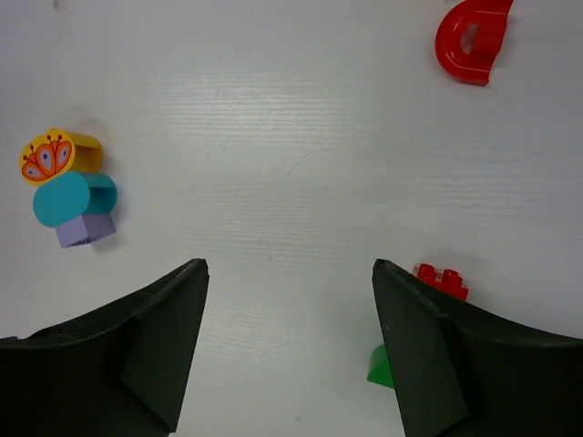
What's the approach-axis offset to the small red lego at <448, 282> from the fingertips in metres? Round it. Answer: 0.03 m
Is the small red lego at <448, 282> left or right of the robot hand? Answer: right
